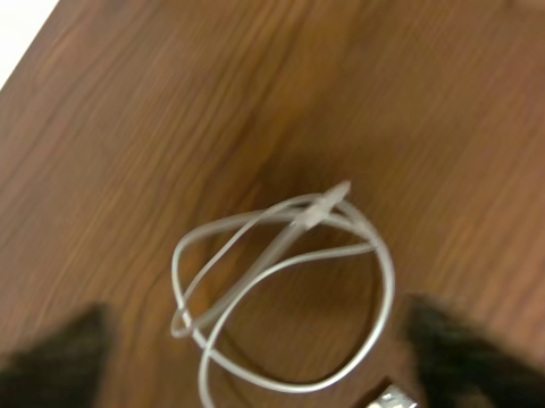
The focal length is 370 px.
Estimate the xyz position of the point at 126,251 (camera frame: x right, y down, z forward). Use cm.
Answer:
(-10.5, 3.4, 25.8)

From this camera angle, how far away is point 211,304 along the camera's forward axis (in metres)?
0.22

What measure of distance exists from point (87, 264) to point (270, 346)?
0.508ft

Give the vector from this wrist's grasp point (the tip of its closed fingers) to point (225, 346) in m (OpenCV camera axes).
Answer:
(-0.021, 0.049, 0.119)

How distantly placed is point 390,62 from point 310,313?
0.518 ft

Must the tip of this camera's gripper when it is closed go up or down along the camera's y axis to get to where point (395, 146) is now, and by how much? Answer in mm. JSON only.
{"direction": "up", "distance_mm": 67}

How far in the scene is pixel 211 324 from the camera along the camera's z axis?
219 mm

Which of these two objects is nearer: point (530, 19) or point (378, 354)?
point (378, 354)

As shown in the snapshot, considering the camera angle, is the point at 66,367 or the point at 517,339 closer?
the point at 66,367

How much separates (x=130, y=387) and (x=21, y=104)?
0.31 m

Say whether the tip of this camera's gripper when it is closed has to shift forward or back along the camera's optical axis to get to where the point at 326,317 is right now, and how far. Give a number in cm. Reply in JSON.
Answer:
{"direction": "forward", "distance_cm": 10.5}

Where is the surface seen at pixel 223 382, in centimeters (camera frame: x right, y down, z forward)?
(-2.8, 10.2, 20.8)

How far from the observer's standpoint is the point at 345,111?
0.23 metres

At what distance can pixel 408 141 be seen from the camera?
0.21 meters

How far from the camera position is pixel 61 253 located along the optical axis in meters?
0.28

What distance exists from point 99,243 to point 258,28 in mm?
202

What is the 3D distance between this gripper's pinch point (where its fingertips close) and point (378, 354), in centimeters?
11.7

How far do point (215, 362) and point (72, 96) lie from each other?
0.28m

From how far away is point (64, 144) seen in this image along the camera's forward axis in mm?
319

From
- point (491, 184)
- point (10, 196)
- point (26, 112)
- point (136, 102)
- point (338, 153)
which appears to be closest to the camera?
point (491, 184)

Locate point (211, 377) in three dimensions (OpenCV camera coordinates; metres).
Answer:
(-0.035, 0.101, 0.211)

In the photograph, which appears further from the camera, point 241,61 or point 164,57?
point 164,57

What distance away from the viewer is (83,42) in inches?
13.95

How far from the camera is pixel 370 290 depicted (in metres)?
0.20

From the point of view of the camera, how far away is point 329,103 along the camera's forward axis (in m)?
0.24

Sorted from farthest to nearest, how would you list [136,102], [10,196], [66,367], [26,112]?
[26,112] → [10,196] → [136,102] → [66,367]

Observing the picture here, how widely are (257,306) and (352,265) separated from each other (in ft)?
0.20
